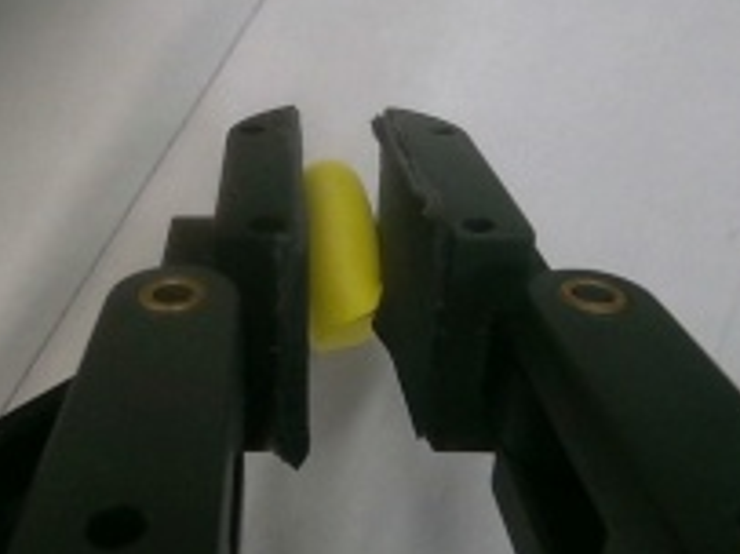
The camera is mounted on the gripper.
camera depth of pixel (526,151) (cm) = 13.6
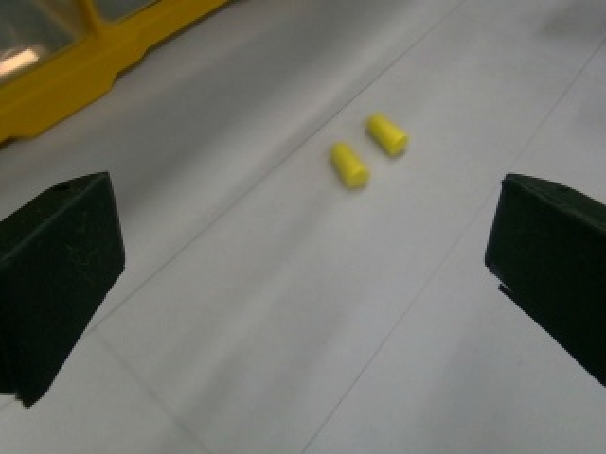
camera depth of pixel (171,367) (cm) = 15.7
